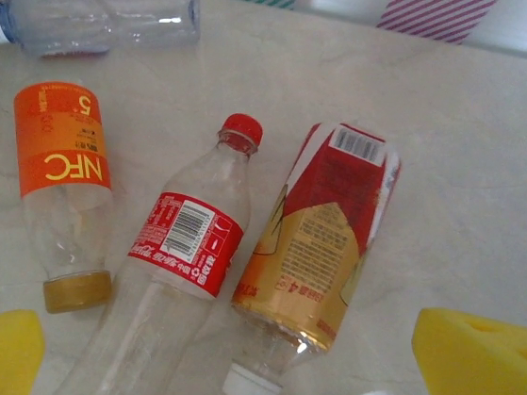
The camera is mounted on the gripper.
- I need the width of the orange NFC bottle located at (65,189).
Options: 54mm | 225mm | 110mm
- 54mm
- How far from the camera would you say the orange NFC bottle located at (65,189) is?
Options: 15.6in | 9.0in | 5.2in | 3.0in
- 9.0in
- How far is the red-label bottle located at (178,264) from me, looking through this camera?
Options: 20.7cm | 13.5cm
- 20.7cm
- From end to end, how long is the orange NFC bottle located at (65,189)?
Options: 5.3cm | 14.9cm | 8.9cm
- 14.9cm
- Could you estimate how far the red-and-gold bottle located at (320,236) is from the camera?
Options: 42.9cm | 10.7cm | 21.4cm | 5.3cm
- 21.4cm
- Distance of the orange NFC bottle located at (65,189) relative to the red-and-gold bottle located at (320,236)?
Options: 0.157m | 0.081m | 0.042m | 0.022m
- 0.157m
